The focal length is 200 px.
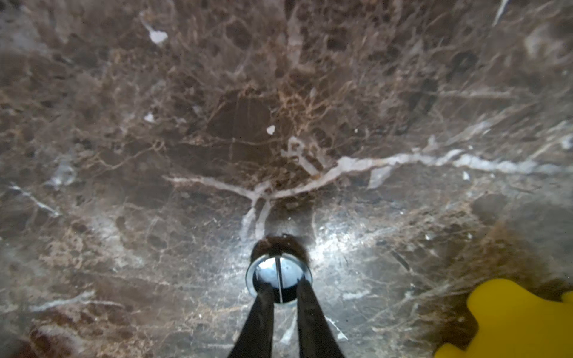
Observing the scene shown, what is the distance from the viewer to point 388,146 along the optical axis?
0.304ft

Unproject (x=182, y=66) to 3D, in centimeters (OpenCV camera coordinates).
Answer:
(-4.3, -4.4, 8.4)

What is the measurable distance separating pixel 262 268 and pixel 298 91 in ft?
0.290

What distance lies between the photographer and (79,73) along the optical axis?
0.282 ft

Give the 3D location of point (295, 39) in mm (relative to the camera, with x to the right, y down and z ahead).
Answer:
(4, -52, 81)

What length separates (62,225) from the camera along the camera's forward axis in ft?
0.355

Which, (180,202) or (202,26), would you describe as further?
(180,202)

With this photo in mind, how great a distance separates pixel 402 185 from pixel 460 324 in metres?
0.099

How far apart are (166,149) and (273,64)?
0.061 metres

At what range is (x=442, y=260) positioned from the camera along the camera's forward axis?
0.110m

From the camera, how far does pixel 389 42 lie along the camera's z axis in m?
0.080

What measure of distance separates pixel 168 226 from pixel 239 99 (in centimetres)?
7.3

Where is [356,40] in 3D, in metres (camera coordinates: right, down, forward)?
(0.028, -0.052, 0.080)

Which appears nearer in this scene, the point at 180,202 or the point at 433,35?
the point at 433,35

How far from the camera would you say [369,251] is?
0.359 ft

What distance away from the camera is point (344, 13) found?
0.256 feet

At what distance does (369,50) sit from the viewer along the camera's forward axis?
0.267 ft

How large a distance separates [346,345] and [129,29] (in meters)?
0.195

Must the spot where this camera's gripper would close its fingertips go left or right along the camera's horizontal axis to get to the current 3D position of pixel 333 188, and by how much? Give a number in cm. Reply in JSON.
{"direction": "right", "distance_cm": 2.3}

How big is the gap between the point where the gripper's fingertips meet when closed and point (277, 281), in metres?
0.020

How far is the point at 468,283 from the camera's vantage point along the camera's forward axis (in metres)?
0.115

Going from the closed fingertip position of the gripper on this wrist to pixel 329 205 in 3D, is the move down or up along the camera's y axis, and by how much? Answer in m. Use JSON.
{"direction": "up", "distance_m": 0.038}

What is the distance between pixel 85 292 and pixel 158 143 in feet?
0.346

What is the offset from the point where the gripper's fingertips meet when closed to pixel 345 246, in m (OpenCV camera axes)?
(0.032, -0.016, 0.014)
